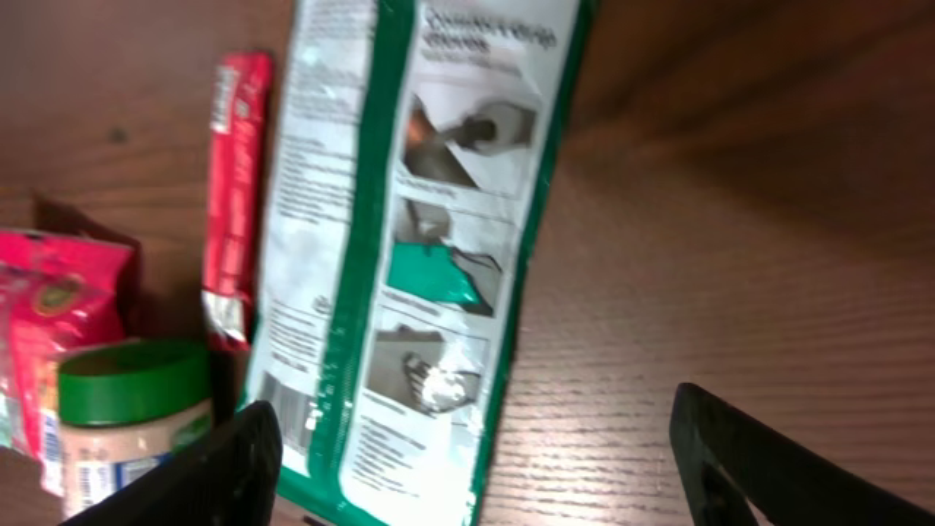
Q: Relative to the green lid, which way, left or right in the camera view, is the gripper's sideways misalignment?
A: right
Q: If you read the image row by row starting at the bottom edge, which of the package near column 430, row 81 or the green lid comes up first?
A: the green lid
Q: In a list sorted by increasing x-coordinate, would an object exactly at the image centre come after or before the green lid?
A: after
